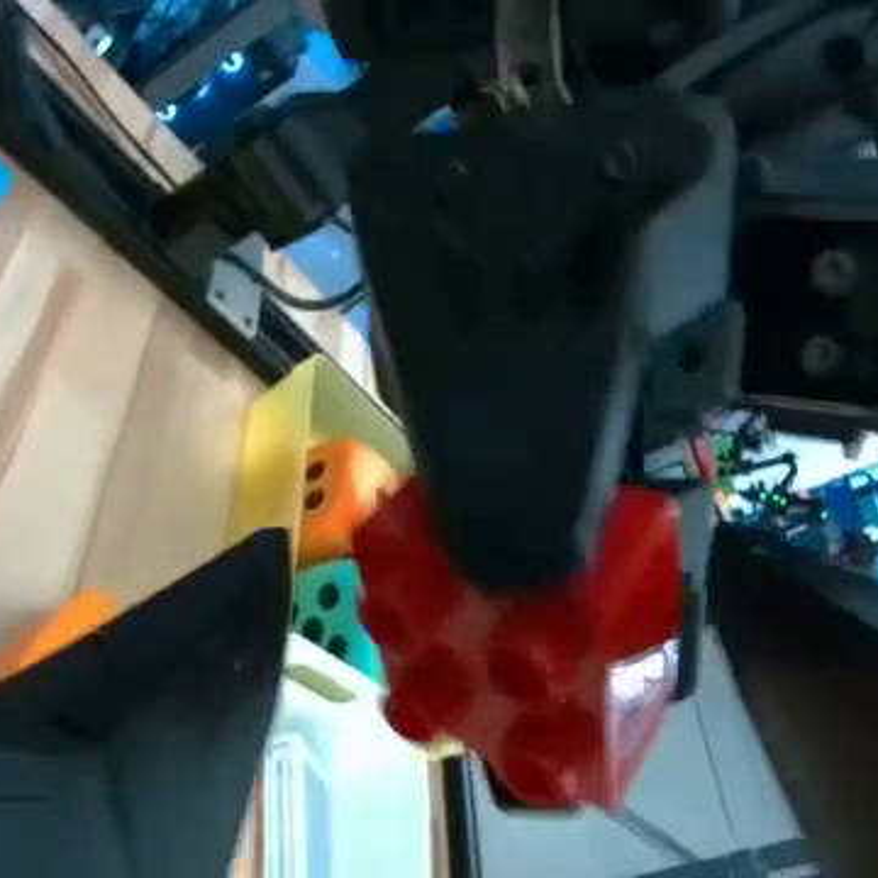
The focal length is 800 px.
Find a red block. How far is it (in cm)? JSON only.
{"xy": [532, 679], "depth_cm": 7.9}
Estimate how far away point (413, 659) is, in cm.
8.7
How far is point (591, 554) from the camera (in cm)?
8.0
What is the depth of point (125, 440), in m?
0.47
